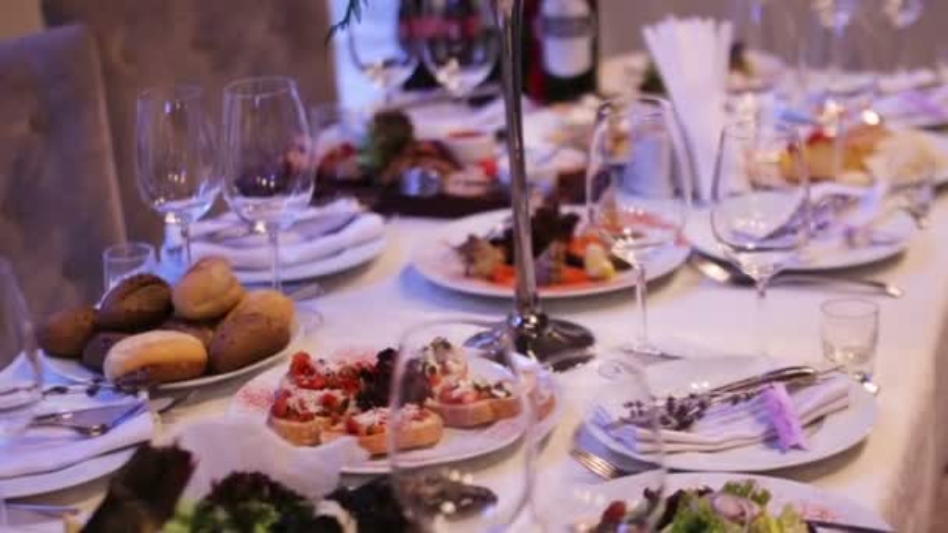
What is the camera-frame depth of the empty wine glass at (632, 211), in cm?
138.9
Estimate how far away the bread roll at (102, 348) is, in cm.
130.9
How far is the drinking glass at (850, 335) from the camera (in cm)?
132.3
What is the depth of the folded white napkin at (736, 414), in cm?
114.5
